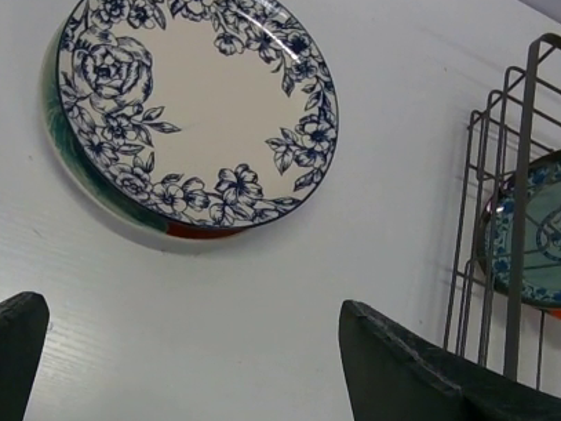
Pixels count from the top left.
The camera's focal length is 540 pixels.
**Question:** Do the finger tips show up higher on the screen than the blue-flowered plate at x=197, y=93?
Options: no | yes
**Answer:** no

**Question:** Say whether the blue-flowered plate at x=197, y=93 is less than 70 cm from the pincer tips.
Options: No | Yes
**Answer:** Yes

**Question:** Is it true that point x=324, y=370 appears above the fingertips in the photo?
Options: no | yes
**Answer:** no

